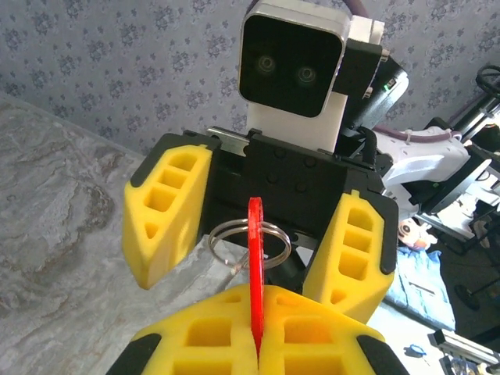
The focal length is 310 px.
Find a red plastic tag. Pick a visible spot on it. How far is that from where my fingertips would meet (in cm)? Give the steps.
Where the fingertips would meet: at (258, 303), depth ~ 9.3 cm
Red plastic tag: at (255, 215), depth ~ 7.1 cm
Forward = object depth - fingertip depth = 7.1 - 9.3 = -2.2 cm
Right of the fingertips ~ -0.1 cm
Down from the fingertips ~ -2.9 cm
Distance = sqrt(forward**2 + right**2 + down**2) = sqrt((-2.2)**2 + (-0.1)**2 + (-2.9)**2) = 3.6 cm
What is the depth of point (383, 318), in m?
0.712
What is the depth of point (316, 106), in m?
0.145
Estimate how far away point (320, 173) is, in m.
0.159
